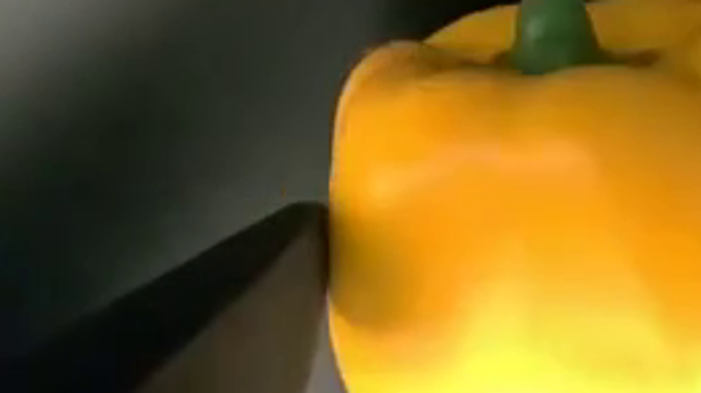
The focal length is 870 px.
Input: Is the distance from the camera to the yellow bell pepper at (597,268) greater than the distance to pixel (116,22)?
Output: Nope.
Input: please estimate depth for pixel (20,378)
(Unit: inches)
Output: Approx. 2.9 in.
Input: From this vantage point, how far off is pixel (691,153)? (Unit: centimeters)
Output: Approx. 9.2 cm.
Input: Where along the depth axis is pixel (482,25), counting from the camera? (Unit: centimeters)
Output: Approx. 12.9 cm.
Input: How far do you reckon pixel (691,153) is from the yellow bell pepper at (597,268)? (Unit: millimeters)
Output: Approx. 17 mm.
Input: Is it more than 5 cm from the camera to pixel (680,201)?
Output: Yep.
